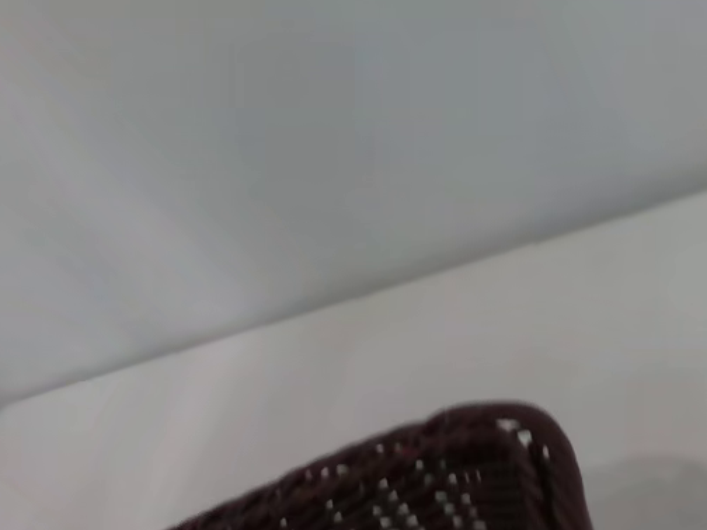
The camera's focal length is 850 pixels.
the depth at the spot at pixel 45,11?
=> Approximately 439 mm.
What distance is there between the spot at pixel 561,340 and the spot at pixel 456,248?
=> Close to 117 mm.
From where this photo was taken, how far away is the spot at pixel 501,390?
=> I'd estimate 415 mm.
what is distance of the spot at pixel 432,189 to the camera
=> The depth is 487 mm.
What's the camera's distance to the spot at pixel 456,248?
=> I'd estimate 518 mm.
How far is the spot at pixel 561,340 from me, looking through this camera?
=> I'd estimate 418 mm.
Depth estimate for the spot at pixel 559,341, please.
=> I'd say 419 mm.
depth from camera for the spot at pixel 296,97
=> The depth is 454 mm.
